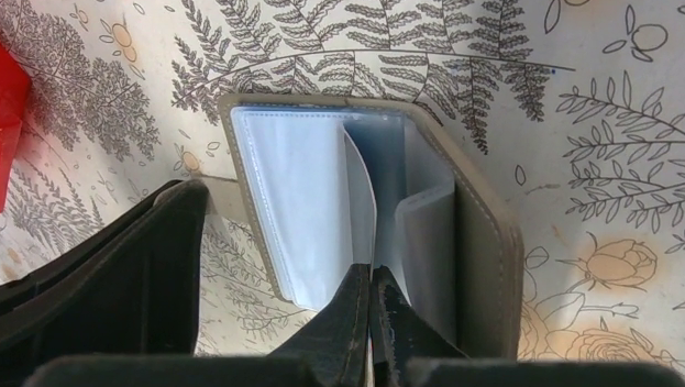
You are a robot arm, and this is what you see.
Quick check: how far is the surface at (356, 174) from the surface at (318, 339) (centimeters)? Approximately 9.1 centimeters.
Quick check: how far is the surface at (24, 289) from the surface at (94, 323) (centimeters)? Approximately 3.2 centimeters.
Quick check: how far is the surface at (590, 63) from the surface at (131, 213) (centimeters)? Approximately 19.1 centimeters.
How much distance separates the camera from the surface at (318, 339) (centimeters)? Around 8.4 centimeters.
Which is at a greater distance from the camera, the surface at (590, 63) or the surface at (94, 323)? That would be the surface at (94, 323).
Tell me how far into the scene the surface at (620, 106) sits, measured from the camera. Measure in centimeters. Around 11.5 centimeters.
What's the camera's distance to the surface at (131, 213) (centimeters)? Close to 21.8 centimeters.
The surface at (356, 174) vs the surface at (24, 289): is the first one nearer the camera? yes
